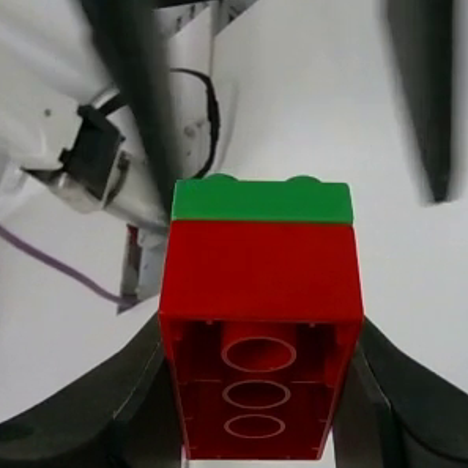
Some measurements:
Sorting by position in the frame with the highest in the image listed first, which of the green brick near [215, 197] or the red block near [260, 298] comes first?
Options: the red block | the green brick
the green brick
Suppose a haze effect is added that grows stronger toward the bottom of the picture; which of the red block near [260, 298] or the green brick near [215, 197] looks hazier?
Options: the green brick | the red block
the red block
